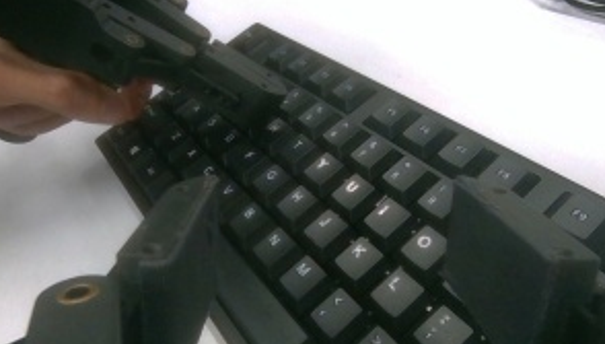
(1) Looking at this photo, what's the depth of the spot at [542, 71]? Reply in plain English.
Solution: The camera is 22.0 cm from the spot at [542, 71].
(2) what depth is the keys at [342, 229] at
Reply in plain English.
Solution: About 17.0 cm from the camera.
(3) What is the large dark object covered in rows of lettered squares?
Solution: A computer keyboard
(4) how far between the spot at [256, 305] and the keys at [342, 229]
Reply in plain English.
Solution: Roughly 4.3 cm.
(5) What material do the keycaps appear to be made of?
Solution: Black plastic
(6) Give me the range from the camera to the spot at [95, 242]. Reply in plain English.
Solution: Somewhere near 22.8 cm.
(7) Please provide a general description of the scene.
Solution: A black computer keyboard lies at an angle on a white surface. A hand at the left is beside a dark gripper-like device positioned over the keys, while the two dark jaws of another gripper extend into view from the lower edge and the right side.
